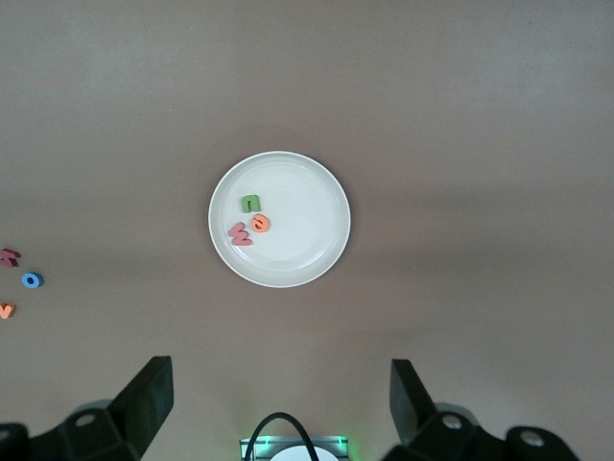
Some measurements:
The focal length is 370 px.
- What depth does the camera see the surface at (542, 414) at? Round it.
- It's 67cm away.
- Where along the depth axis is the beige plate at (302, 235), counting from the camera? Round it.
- It's 55cm away.
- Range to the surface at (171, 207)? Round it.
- I'd estimate 54cm.
